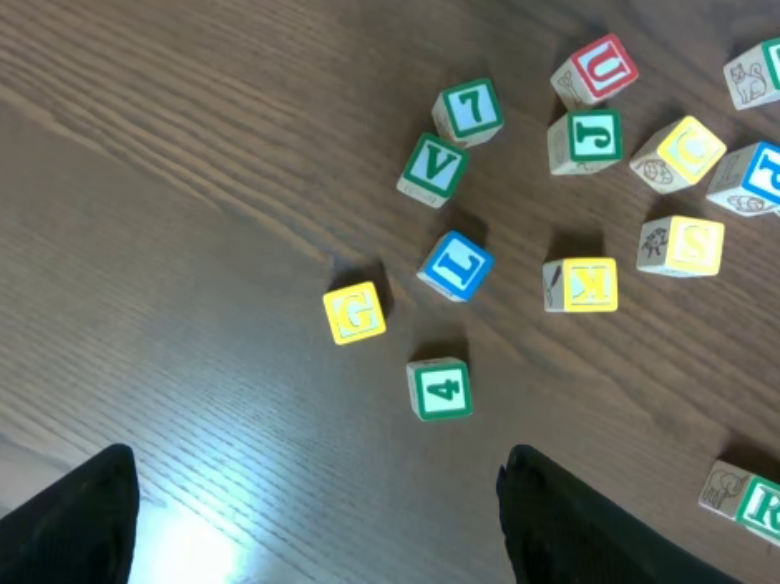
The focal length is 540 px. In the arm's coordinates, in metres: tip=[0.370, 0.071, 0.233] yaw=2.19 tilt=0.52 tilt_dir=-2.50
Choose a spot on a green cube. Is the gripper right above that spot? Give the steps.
Green cube: at (437, 377)
Going straight down, the gripper lands at: (316, 365)
Error right in the picture: about 0.069 m
Error up in the picture: about -0.004 m
Picture right, in the arm's axes = (cos(yaw), sin(yaw)) = (cos(2.19), sin(2.19)) = (-0.580, 0.814)
Picture up, in the arm's axes = (-sin(yaw), cos(yaw)) = (-0.814, -0.580)
Move = error right * picture right + error up * picture up = 0.069 * (-0.580, 0.814) + (-0.004) * (-0.814, -0.580) = (-0.037, 0.058) m
Goal = tip + move = (0.370, 0.071) + (-0.037, 0.058) = (0.333, 0.129) m
Distance to move = sqrt((-0.037)^2 + 0.058^2) = 0.069 m
Lined up (within 0.02 m)? 0.069 >= 0.02, so no
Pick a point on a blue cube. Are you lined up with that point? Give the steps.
Blue cube: at (460, 262)
Going straight down, the gripper lands at: (316, 365)
Error right in the picture: about 0.082 m
Error up in the picture: about 0.062 m
Picture right, in the arm's axes = (cos(yaw), sin(yaw)) = (cos(2.19), sin(2.19)) = (-0.580, 0.814)
Picture up, in the arm's axes = (-sin(yaw), cos(yaw)) = (-0.814, -0.580)
Move = error right * picture right + error up * picture up = 0.082 * (-0.580, 0.814) + 0.062 * (-0.814, -0.580) = (-0.098, 0.031) m
Goal = tip + move = (0.370, 0.071) + (-0.098, 0.031) = (0.272, 0.102) m
Distance to move = sqrt((-0.098)^2 + 0.031^2) = 0.103 m
Lined up (within 0.02 m)? 0.103 >= 0.02, so no
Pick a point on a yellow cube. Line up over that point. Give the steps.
Yellow cube: at (352, 304)
Going straight down, the gripper lands at: (316, 365)
Error right in the picture: about 0.021 m
Error up in the picture: about 0.038 m
Picture right, in the arm's axes = (cos(yaw), sin(yaw)) = (cos(2.19), sin(2.19)) = (-0.580, 0.814)
Picture up, in the arm's axes = (-sin(yaw), cos(yaw)) = (-0.814, -0.580)
Move = error right * picture right + error up * picture up = 0.021 * (-0.580, 0.814) + 0.038 * (-0.814, -0.580) = (-0.043, -0.005) m
Goal = tip + move = (0.370, 0.071) + (-0.043, -0.005) = (0.327, 0.066) m
Distance to move = sqrt((-0.043)^2 + (-0.005)^2) = 0.043 m
Lined up already (within 0.02 m)? 0.043 >= 0.02, so no
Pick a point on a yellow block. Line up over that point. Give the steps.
Yellow block: at (692, 150)
Going straight down, the gripper lands at: (316, 365)
Error right in the picture: about 0.214 m
Error up in the picture: about 0.128 m
Picture right, in the arm's axes = (cos(yaw), sin(yaw)) = (cos(2.19), sin(2.19)) = (-0.580, 0.814)
Picture up, in the arm's axes = (-sin(yaw), cos(yaw)) = (-0.814, -0.580)
Move = error right * picture right + error up * picture up = 0.214 * (-0.580, 0.814) + 0.128 * (-0.814, -0.580) = (-0.228, 0.100) m
Goal = tip + move = (0.370, 0.071) + (-0.228, 0.100) = (0.142, 0.171) m
Distance to move = sqrt((-0.228)^2 + 0.100^2) = 0.249 m
Lined up already (within 0.02 m)? 0.249 >= 0.02, so no
